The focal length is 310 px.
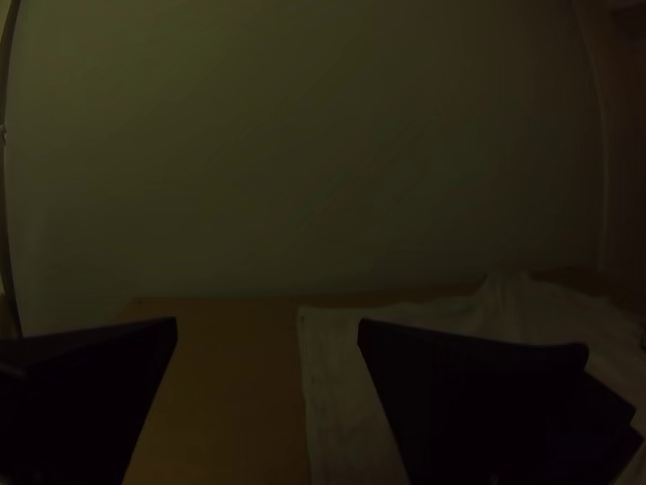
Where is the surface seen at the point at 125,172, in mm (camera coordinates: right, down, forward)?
(-353, -130, 470)

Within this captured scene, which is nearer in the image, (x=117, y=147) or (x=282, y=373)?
(x=282, y=373)

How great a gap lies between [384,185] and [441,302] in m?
0.239

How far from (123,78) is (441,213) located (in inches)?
26.87

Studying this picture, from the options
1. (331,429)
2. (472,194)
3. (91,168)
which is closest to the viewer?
(331,429)

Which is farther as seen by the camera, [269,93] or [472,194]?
[472,194]

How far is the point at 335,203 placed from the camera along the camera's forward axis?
1.863 ft

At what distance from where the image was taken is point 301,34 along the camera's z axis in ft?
1.568

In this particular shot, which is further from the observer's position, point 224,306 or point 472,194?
point 472,194

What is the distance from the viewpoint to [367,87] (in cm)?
52.8

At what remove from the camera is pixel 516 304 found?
1.505ft

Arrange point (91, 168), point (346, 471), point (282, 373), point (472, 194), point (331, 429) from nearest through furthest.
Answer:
point (346, 471) < point (331, 429) < point (282, 373) < point (91, 168) < point (472, 194)

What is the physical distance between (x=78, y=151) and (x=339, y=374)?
587 mm

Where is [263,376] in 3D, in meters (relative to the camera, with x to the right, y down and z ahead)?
(-0.058, 0.140, 0.297)

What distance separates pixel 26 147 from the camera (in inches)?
15.72

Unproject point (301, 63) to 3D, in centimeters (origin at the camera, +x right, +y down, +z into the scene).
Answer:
(-2.6, -32.2, 49.2)

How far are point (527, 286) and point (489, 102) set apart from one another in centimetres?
40.6

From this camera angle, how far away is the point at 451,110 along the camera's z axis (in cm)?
57.4

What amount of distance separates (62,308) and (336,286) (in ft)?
1.993

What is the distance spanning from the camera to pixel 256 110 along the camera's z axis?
0.497 m

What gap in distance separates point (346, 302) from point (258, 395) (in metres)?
0.256

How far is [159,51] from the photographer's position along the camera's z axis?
0.429 m

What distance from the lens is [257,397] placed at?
264 mm
